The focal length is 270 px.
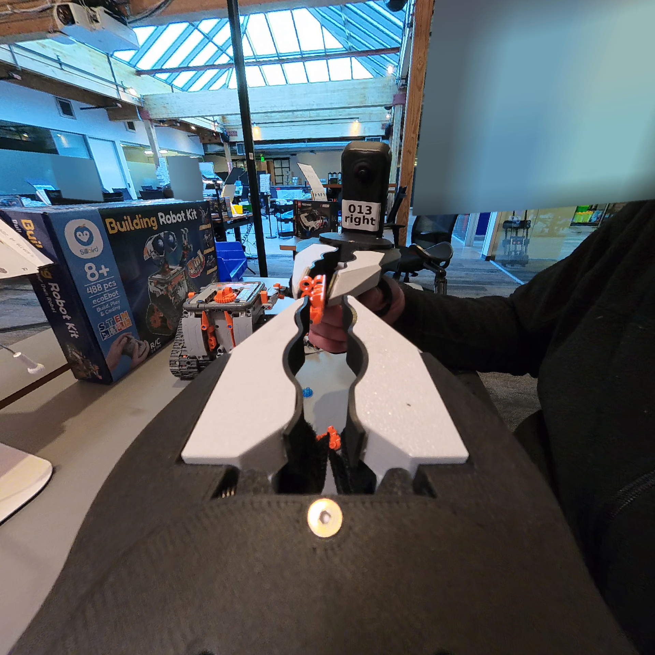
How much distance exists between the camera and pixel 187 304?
0.342 metres

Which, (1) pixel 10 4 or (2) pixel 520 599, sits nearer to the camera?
(2) pixel 520 599

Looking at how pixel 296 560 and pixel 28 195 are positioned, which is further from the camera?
pixel 28 195

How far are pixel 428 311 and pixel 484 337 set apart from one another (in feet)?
0.294

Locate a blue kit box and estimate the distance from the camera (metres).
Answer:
(117, 283), 0.372 metres

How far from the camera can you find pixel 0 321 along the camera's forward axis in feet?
7.656

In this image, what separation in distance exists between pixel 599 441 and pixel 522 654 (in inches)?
9.73

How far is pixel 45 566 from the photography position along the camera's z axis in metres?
0.198

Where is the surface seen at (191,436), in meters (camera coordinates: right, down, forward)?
(-0.033, 0.027, 0.068)

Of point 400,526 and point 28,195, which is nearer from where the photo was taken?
point 400,526

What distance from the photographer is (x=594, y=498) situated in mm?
192

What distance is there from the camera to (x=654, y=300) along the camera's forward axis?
0.690 ft

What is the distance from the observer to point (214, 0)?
10.515ft

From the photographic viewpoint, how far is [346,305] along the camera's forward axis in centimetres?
12.3

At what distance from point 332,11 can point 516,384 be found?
21.297 ft

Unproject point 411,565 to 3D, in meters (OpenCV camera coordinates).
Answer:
(0.013, 0.038, 0.044)

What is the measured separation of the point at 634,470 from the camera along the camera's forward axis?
0.173m

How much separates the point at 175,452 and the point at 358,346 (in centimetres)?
6.2
